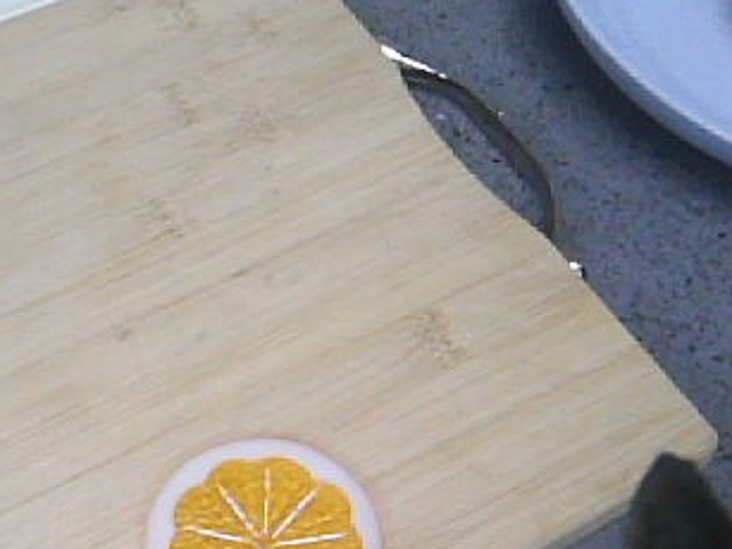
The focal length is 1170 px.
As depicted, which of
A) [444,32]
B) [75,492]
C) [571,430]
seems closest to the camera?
[75,492]

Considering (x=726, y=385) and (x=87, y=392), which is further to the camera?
(x=726, y=385)

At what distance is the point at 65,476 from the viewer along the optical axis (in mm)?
293

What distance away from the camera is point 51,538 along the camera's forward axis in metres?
0.28

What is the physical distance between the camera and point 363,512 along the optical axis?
29.1 centimetres

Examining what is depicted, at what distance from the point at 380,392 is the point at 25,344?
98 millimetres

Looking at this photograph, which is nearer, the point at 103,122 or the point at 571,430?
the point at 571,430

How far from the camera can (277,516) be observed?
287mm

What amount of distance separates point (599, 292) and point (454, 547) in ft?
0.34

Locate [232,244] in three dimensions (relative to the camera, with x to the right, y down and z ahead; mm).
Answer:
(-39, -9, 340)

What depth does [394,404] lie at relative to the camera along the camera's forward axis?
313 mm

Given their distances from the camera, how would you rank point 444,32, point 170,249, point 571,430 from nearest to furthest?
point 571,430
point 170,249
point 444,32

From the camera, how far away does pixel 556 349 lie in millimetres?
327

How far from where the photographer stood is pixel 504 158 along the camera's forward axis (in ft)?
1.28

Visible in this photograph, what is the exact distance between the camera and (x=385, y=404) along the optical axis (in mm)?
313

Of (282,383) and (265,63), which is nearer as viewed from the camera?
(282,383)

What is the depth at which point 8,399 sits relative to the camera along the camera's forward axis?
0.30m

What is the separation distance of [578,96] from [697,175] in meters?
0.05

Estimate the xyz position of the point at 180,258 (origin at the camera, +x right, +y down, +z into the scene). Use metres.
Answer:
(-0.054, -0.005, 0.336)

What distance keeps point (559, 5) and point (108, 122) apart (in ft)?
0.56

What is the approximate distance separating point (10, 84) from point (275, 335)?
12.7cm

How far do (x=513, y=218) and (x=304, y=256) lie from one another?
0.211 feet

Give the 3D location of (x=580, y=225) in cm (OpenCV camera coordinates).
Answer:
(6.7, -1.5, 37.5)
